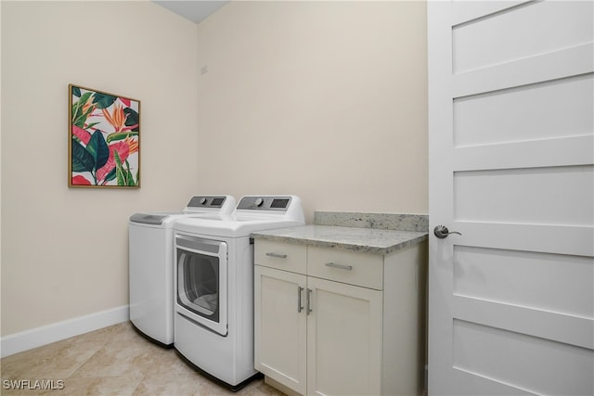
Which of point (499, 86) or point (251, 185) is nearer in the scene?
point (499, 86)

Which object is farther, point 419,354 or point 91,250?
point 91,250

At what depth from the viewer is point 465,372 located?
151 cm

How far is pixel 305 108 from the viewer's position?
2395 millimetres

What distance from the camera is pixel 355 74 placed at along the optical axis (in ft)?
6.90

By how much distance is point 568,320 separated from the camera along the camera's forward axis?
1270 millimetres

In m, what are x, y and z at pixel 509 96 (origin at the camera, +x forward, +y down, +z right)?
(1.40, -0.47, 0.98)

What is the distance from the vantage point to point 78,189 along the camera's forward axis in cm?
247

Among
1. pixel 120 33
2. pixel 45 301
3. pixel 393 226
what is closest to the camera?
pixel 393 226

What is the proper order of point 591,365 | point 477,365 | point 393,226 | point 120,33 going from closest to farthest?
point 591,365, point 477,365, point 393,226, point 120,33

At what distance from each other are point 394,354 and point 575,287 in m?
0.80

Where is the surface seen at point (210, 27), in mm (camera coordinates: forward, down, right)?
(3211, -1806, -918)

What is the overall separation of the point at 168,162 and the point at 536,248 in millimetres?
3007

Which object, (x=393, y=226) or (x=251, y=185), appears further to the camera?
(x=251, y=185)

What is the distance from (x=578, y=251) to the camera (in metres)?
1.25

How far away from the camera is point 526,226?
1.36 meters

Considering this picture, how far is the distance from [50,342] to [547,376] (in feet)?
10.2

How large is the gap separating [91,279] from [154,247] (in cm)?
82

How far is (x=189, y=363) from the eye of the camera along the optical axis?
1.97m

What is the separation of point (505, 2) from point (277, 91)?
165 centimetres

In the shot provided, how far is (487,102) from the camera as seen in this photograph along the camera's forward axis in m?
1.46

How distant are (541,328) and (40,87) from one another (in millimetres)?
3429

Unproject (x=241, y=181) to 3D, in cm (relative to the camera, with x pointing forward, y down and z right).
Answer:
(291, -16, -53)
